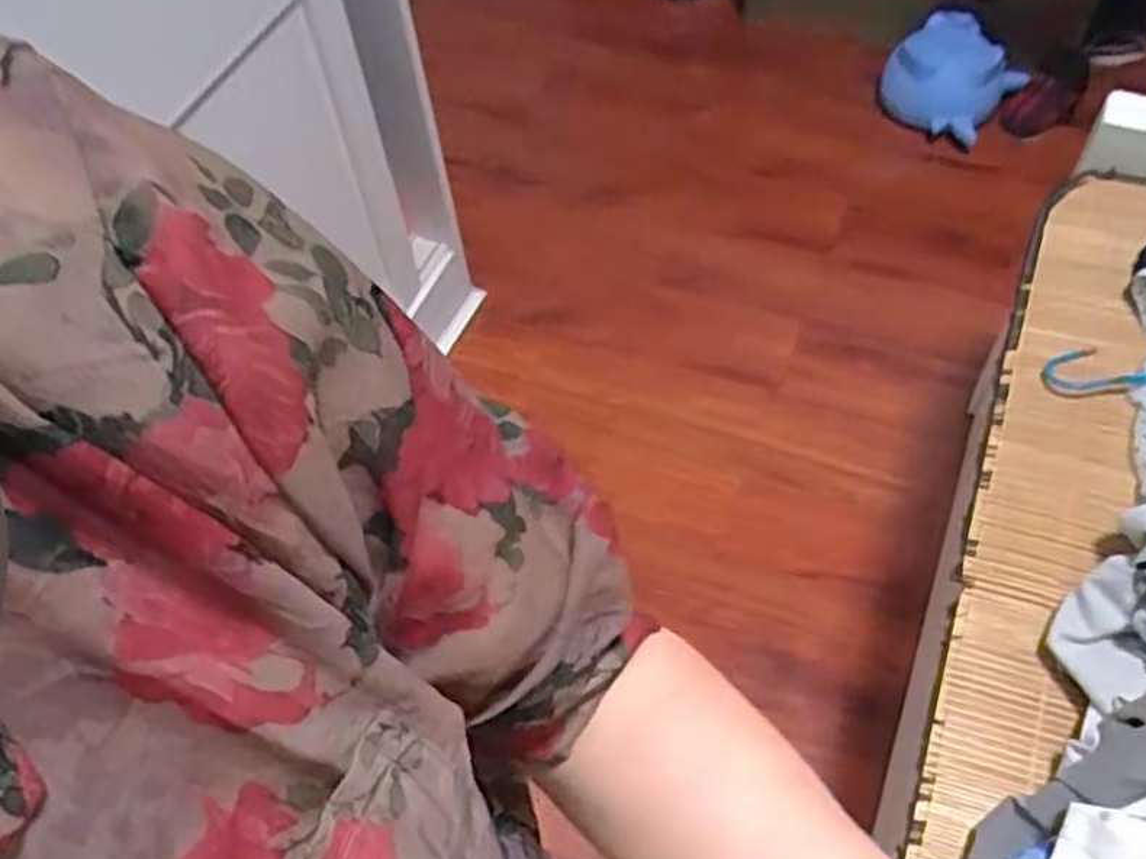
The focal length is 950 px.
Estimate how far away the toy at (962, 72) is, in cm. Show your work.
Endpoints: (972, 14), (886, 115)
True size ≈ 22.6 cm
Apparent size = sqrt((972 - 886)^2 + (115 - 14)^2) = 133 px
Depth = focal length * true size / apparent size = 950 * 22.6 / 133 = 161.4 cm
